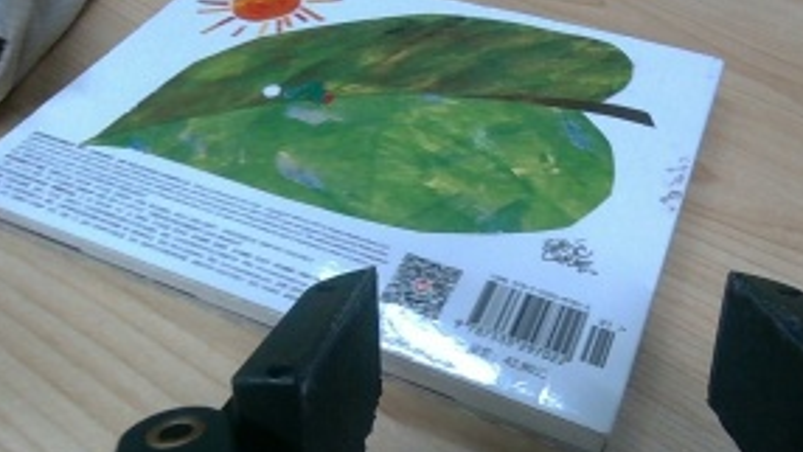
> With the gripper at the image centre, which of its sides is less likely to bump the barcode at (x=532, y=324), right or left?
left
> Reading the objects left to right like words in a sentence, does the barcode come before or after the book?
after
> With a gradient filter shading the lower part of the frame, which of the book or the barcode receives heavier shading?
the barcode
